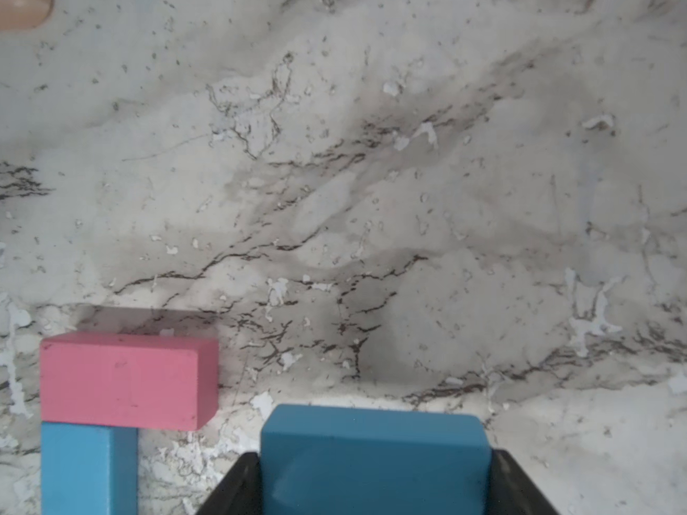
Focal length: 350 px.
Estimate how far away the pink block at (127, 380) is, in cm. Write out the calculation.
True size ≈ 6.3 cm
Edge pixels: (40, 377), (218, 385)
Apparent size = √((218 - 40)² + (385 - 377)²) = 178 px
Depth = focal length · true size / apparent size = 350 · 6.3 / 178 = 12.4 cm
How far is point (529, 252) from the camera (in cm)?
13.0
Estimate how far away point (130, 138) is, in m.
0.137
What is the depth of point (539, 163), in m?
0.129
